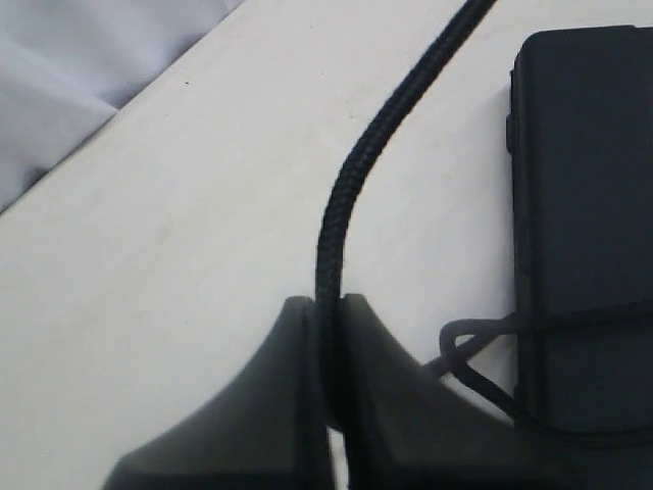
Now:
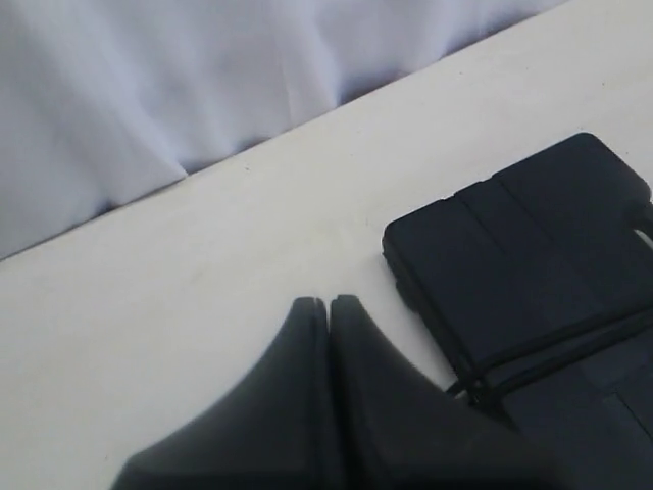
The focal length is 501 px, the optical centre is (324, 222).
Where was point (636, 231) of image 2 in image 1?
out of view
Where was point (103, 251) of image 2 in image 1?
[49, 230]
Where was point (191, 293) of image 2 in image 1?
[163, 257]
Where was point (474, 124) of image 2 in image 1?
out of view
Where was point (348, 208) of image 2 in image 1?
[325, 103]
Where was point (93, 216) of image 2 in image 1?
[22, 192]
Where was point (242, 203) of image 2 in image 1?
[194, 130]
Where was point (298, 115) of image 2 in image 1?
out of view
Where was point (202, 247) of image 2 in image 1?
[161, 198]
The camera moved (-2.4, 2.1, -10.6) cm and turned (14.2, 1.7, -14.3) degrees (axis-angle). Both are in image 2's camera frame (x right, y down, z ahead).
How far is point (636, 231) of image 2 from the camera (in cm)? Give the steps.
Match in image 1: out of view, so can't triangulate
Depth by eye ≈ 39.4 cm
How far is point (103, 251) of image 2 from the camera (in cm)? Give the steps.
Match in image 1: (49, 230)
Lens distortion: small
Without the rotation = (49, 230) rotated by (-14.2, -1.7, 14.3) degrees = (15, 283)
Shift in x = 15 − 103 = -88 px
Pixels from centre = 15 − 324 = -309 px
Depth = (focal length × move right − pixels from centre × move ahead) / shift = (501 × (-2.4) − (-309) × (-10.6)) / (-88) = (-1202.4 − 3275.4) / (-88) = -4477.8 / (-88) = 50.9 cm
